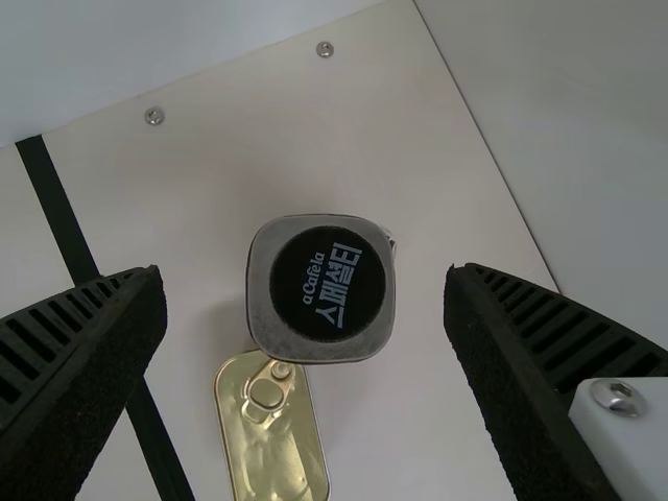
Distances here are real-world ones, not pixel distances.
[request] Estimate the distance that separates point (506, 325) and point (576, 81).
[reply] 8.0 in
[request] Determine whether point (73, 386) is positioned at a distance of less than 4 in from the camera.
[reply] yes
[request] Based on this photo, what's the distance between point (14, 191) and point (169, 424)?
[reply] 7.8 in
